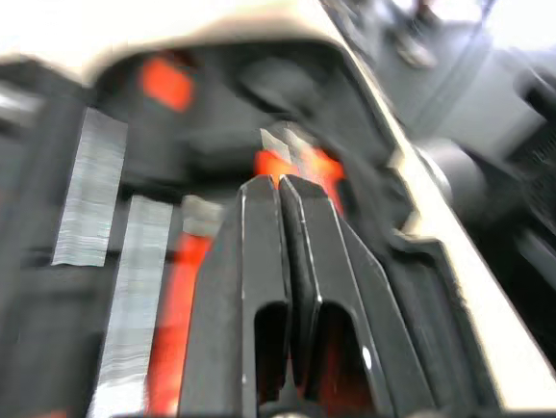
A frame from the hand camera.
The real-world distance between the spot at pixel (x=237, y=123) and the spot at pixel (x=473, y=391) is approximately 14.4 cm.
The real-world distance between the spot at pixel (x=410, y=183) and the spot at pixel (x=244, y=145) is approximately 8.2 cm.
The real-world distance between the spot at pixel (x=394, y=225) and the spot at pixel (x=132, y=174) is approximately 11.4 cm.
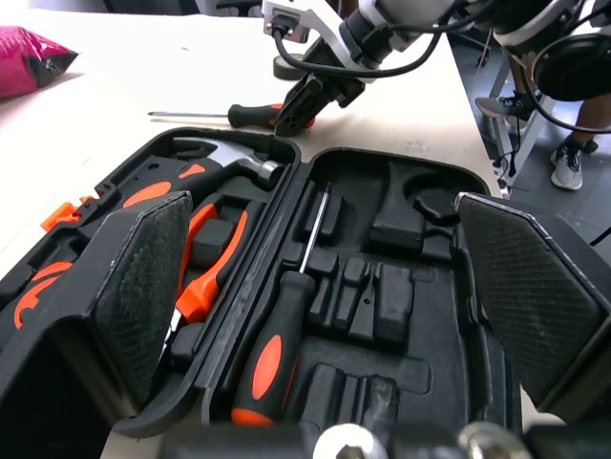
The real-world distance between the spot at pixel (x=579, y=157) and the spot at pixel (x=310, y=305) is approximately 153.6 cm.
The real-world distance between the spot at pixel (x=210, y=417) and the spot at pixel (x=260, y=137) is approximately 22.8 cm.
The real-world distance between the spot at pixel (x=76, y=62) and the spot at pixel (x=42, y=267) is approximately 47.6 cm.
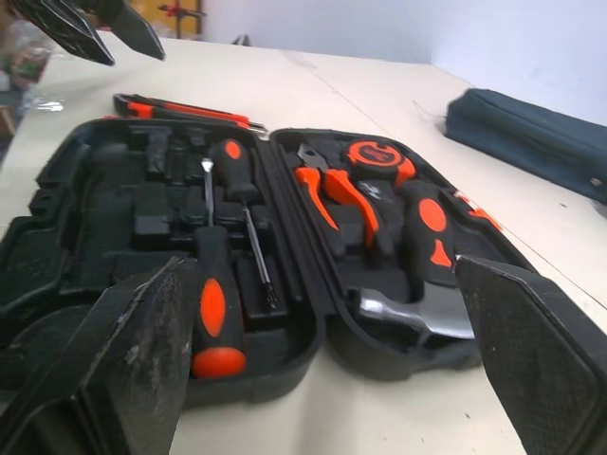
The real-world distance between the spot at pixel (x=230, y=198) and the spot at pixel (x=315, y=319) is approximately 10.6 cm.
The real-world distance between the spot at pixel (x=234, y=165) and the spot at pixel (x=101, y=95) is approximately 23.8 cm.
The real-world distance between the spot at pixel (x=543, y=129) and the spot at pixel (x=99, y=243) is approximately 47.4 cm.
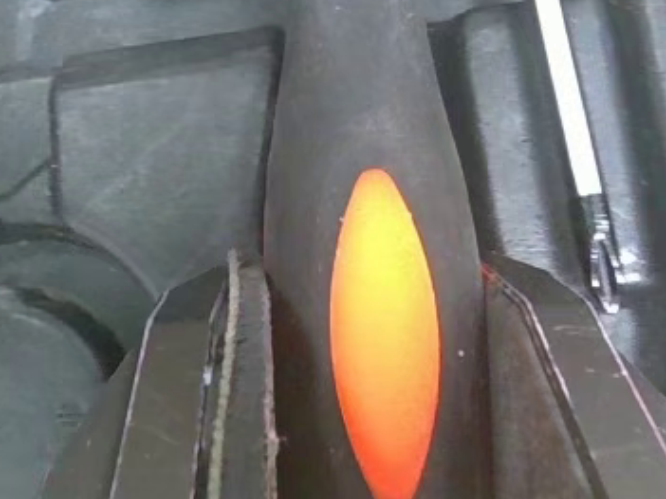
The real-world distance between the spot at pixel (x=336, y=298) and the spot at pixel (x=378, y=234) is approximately 0.8 cm.
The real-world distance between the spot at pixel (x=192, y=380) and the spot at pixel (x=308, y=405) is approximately 1.6 cm.
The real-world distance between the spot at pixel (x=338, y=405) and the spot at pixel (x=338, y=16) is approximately 4.6 cm.
